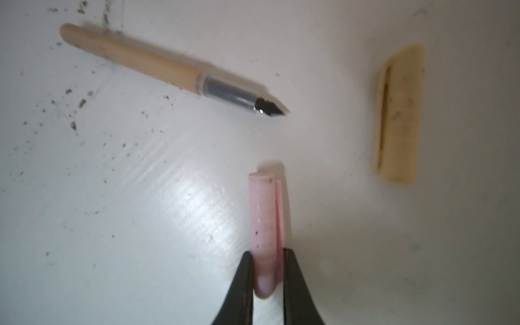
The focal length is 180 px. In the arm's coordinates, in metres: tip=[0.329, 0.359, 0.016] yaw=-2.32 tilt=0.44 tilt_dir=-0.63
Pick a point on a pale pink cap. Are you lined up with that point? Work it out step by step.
Pale pink cap: at (261, 214)
Where the gripper would land: (264, 261)
Offset right in the picture ~ 0.000 m
Offset up in the picture ~ 0.025 m
Picture right, in the arm's axes = (cos(yaw), sin(yaw)) = (cos(-2.32), sin(-2.32)) = (-0.681, -0.732)
Picture up, in the arm's axes = (-sin(yaw), cos(yaw)) = (0.732, -0.681)
Move = offset right * picture right + offset up * picture up = 0.000 * (-0.681, -0.732) + 0.025 * (0.732, -0.681) = (0.018, -0.017) m
Goal = tip + move = (0.329, 0.359) + (0.018, -0.017) = (0.347, 0.342) m
Distance to move = sqrt(0.018**2 + (-0.017)**2) = 0.025 m
Lined up (within 0.02 m)? 0.025 >= 0.02, so no
